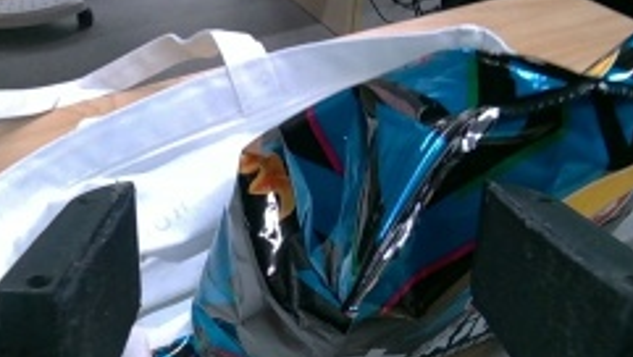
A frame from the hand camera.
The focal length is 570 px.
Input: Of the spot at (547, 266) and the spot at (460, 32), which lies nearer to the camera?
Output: The spot at (547, 266)
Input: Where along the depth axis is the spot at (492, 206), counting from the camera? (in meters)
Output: 0.099m
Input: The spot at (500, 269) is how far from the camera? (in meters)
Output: 0.097m
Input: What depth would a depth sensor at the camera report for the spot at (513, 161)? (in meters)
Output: 0.119m
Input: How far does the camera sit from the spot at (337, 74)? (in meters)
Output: 0.324m
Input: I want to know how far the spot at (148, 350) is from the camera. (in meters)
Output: 0.262m
